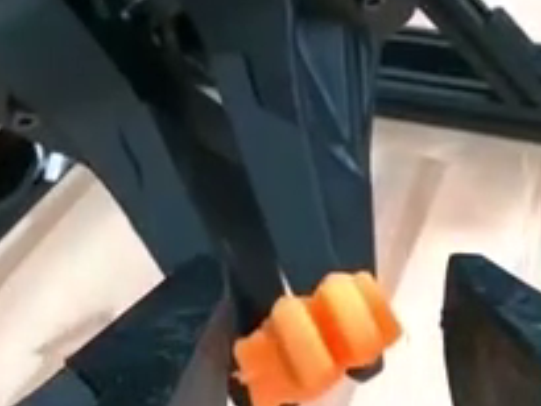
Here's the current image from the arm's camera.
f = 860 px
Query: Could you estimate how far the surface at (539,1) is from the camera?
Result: 58 cm
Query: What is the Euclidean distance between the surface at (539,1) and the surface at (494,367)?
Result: 54 cm
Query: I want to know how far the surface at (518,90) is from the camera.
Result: 45 cm
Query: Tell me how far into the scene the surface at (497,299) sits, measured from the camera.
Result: 9 cm
